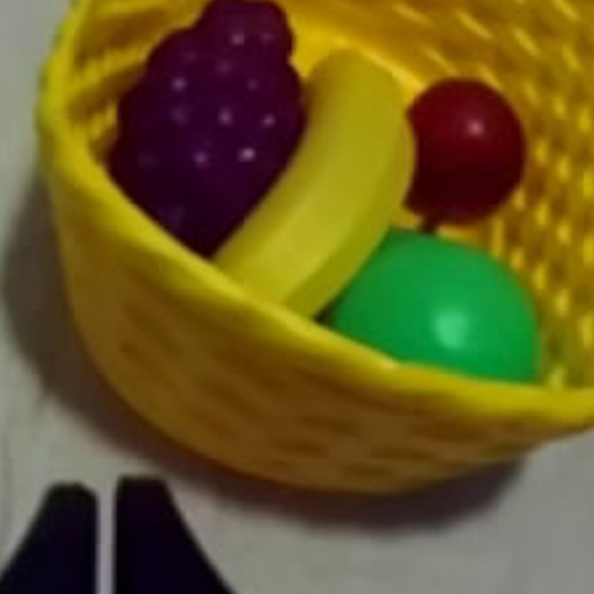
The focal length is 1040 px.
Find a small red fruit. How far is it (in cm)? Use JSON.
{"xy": [460, 112], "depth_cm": 33.6}
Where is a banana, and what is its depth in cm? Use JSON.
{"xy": [293, 255], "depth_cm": 28.0}
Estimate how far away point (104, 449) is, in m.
0.29
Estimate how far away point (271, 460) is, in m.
0.27
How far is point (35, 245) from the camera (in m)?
0.32
